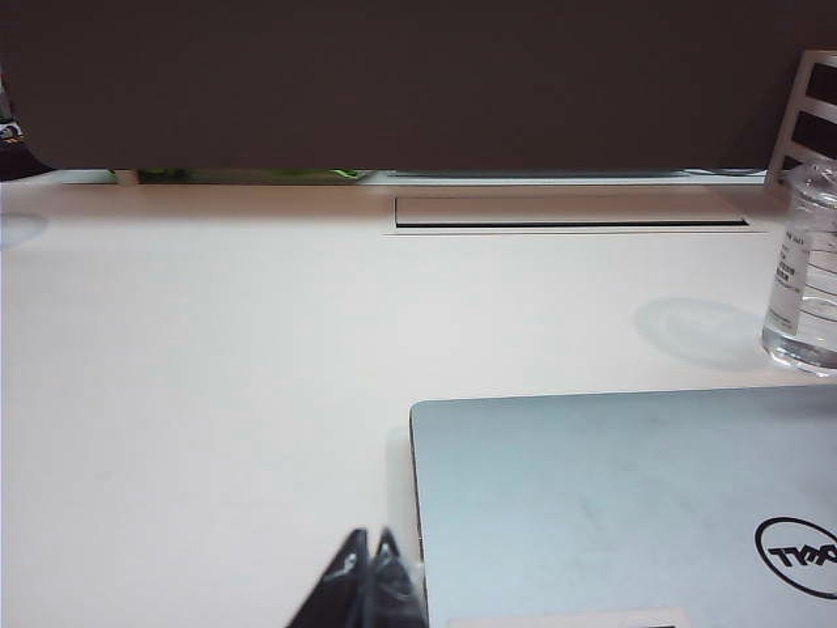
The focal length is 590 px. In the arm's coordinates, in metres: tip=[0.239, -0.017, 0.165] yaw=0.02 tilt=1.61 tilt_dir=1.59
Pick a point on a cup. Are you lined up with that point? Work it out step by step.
Cup: pixel (804, 268)
Going straight down, the gripper lands: below the picture
Error right in the picture ≈ 0.239 m
Error up in the picture ≈ 0.277 m
Picture right, in the arm's axes = (cos(yaw), sin(yaw)) = (cos(0.02), sin(0.02)) = (1.000, 0.020)
Picture up, in the arm's axes = (-sin(yaw), cos(yaw)) = (-0.020, 1.000)
Move = error right × picture right + error up × picture up = 0.239 × (1.000, 0.020) + 0.277 × (-0.020, 1.000) = (0.233, 0.282) m
Goal = tip + move = (0.239, -0.017) + (0.233, 0.282) = (0.472, 0.265) m
Length of the move = √(0.233² + 0.282²) = 0.366 m
Lined up (within 0.02 m)? 0.366 ≥ 0.02, so no
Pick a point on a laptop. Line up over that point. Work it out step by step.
Laptop: pixel (628, 503)
Going straight down, the gripper lands: below the picture
Error right in the picture ≈ 0.098 m
Error up in the picture ≈ 0.136 m
Picture right, in the arm's axes = (cos(yaw), sin(yaw)) = (cos(0.02), sin(0.02)) = (1.000, 0.020)
Picture up, in the arm's axes = (-sin(yaw), cos(yaw)) = (-0.020, 1.000)
Move = error right × picture right + error up × picture up = 0.098 × (1.000, 0.020) + 0.136 × (-0.020, 1.000) = (0.095, 0.138) m
Goal = tip + move = (0.239, -0.017) + (0.095, 0.138) = (0.334, 0.121) m
Length of the move = √(0.095² + 0.138²) = 0.168 m
Lined up already (within 0.02 m)? 0.168 ≥ 0.02, so no
